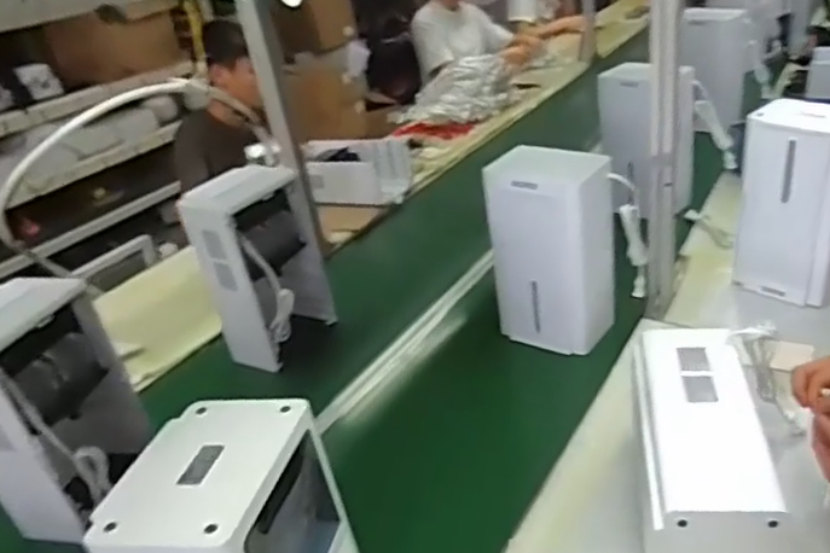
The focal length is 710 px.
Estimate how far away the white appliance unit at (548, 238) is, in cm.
132.9
